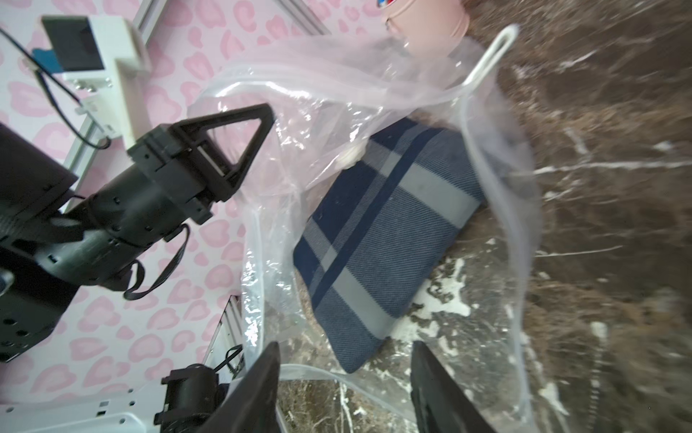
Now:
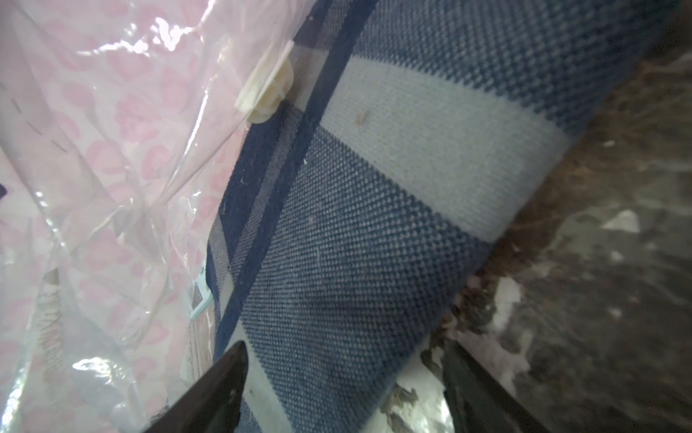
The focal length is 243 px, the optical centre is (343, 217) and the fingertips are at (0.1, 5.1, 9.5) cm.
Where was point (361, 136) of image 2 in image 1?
[420, 193]
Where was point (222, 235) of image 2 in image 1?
[319, 231]
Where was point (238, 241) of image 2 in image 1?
[338, 232]
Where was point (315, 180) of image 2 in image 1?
[396, 206]
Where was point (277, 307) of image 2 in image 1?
[372, 257]
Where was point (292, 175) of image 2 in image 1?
[382, 203]
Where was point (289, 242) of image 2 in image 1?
[381, 229]
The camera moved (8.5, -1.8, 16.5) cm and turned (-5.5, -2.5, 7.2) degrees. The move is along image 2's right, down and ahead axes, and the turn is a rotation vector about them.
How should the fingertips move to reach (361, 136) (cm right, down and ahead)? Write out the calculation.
Match in image 1: (420, 193)
Lens distortion: small
With the camera's turn undone = (420, 193) rotated by (5.5, 2.5, -7.2) degrees = (428, 158)
Disparity in x = 428 − 361 = 67 px
Pixels from centre = 428 − 343 = 85 px
Depth = (focal length × move right − pixels from centre × move ahead) ÷ disparity = (243 × 8.5 − 85 × 16.5) ÷ 67 = (2065.5 − 1402.5) ÷ 67 = 663 ÷ 67 = 9.9 cm
Right of the camera ≈ 0.7 cm
Down from the camera ≈ -3.1 cm
From the fingertips = (right, down, depth) − fingertips = (0.7, -3.1, 9.9) − (0.1, 5.1, 9.5) = (0.6, -8.2, 0.4) cm
Between the fingers? no
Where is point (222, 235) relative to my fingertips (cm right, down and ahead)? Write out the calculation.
Match in image 1: (319, 231)
Lens distortion: small
With the camera's turn undone = (319, 231) rotated by (5.5, 2.5, -7.2) degrees = (330, 210)
Disparity in x = 330 − 222 = 108 px
Pixels from centre = 330 − 343 = -13 px
Depth = (focal length × move right − pixels from centre × move ahead) ÷ disparity = (243 × 8.5 − (-13) × 16.5) ÷ 108 = (2065.5 − (-214.5)) ÷ 108 = 2280 ÷ 108 = 21.1 cm
Right of the camera = (x − centre x) × depth ÷ focal length = (222 − 343) × 21.1 ÷ 243 = -10.5 cm
Down from the camera = (y − centre y) × depth ÷ focal length = (235 − 217) × 21.1 ÷ 243 = 1.6 cm
From the fingertips = (right, down, depth) − fingertips = (-10.5, 1.6, 21.1) − (0.1, 5.1, 9.5) = (-10.6, -3.5, 11.6) cm
Between the fingers? no
